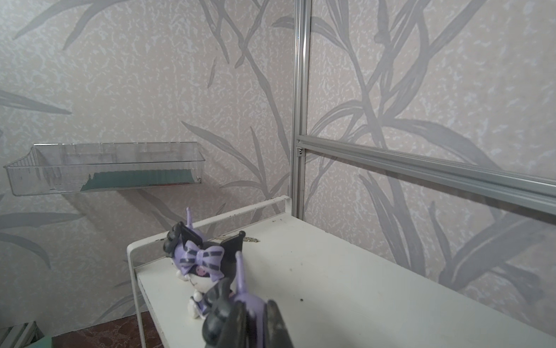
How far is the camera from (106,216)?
0.556 m

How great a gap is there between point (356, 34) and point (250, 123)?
0.319m

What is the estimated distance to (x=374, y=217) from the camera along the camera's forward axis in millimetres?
540

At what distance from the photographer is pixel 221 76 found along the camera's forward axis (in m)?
0.609

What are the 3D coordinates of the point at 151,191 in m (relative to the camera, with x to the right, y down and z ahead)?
(-0.336, 0.043, 0.593)

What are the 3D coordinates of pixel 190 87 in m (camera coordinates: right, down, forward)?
(-0.223, -0.204, 0.582)

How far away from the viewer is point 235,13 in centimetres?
59.2

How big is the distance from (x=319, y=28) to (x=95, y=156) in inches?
24.69

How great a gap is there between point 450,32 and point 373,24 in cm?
15.1

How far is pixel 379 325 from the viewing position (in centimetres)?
17.1

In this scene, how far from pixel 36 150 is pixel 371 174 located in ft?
2.377

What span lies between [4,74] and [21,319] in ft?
1.766

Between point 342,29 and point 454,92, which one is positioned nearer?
point 454,92

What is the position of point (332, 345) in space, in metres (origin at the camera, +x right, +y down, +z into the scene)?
(0.033, 0.100, 0.153)

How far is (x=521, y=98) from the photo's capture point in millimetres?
327

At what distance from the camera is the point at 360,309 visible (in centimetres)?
18.3

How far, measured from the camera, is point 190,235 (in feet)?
0.631

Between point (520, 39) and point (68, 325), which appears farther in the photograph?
point (68, 325)

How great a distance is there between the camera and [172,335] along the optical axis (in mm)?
151

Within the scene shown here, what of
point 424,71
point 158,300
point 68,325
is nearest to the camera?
point 158,300

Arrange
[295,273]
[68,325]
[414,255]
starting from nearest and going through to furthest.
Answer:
[295,273], [414,255], [68,325]

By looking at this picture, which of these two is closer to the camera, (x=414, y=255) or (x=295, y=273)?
(x=295, y=273)

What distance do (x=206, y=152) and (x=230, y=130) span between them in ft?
0.285
